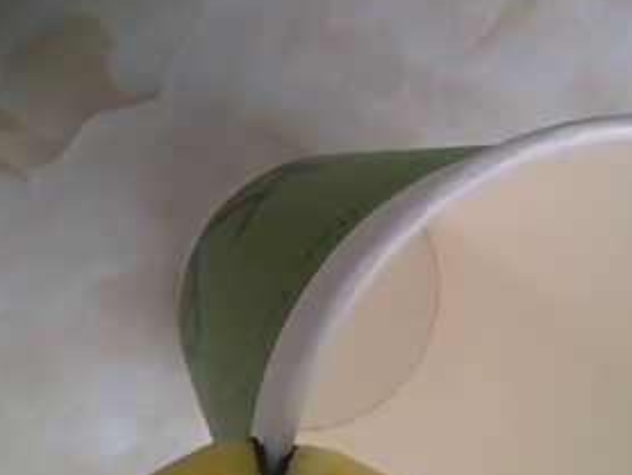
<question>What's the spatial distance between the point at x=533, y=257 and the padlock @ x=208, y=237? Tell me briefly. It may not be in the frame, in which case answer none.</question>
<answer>none</answer>
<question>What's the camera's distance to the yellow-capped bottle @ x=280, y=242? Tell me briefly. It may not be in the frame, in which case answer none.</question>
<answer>none</answer>
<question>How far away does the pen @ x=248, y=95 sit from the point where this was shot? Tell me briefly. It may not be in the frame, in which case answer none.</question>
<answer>none</answer>
<question>What distance separates the point at x=192, y=94 from the camera? Tell me briefly.</question>
<answer>The depth of the point at x=192, y=94 is 203 mm.</answer>
<question>The cup @ x=624, y=369 closer than 100 mm to the lens? It may not be in the frame, in which case answer none.</question>
<answer>No.</answer>
